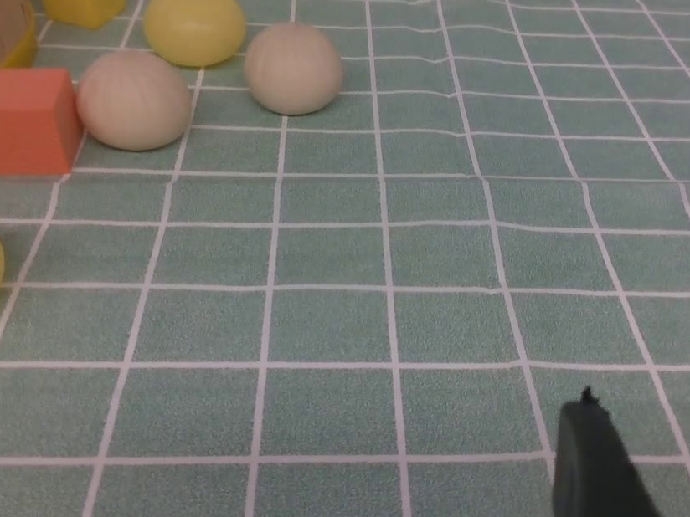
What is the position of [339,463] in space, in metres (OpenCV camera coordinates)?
(-0.002, 0.067, 0.248)

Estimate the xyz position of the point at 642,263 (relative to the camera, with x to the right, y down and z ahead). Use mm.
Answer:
(128, 2, 324)

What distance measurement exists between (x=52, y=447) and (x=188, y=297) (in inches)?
3.03

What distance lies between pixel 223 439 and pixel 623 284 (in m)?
0.176

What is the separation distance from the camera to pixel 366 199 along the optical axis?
351mm

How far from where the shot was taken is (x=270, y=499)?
0.778 ft

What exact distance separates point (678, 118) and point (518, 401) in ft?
0.748

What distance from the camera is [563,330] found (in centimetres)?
29.4

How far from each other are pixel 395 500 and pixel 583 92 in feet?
0.930

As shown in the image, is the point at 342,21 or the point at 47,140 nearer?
the point at 47,140

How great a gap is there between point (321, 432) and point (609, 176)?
0.206 metres

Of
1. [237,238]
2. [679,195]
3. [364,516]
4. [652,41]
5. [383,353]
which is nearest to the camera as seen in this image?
[364,516]

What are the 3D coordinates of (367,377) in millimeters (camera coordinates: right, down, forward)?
(8, 43, 274)

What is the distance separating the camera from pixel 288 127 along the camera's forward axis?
0.393m

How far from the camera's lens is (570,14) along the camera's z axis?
0.503 metres

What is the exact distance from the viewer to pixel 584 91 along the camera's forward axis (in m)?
0.432

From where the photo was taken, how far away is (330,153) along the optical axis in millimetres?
377

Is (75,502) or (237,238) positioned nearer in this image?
(75,502)

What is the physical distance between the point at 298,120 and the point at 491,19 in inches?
6.83

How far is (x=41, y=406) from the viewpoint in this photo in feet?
0.858

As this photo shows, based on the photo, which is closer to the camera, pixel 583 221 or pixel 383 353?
pixel 383 353

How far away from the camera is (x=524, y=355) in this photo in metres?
0.284

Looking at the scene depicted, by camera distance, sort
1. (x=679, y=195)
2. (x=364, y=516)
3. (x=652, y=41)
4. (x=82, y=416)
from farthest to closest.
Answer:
1. (x=652, y=41)
2. (x=679, y=195)
3. (x=82, y=416)
4. (x=364, y=516)
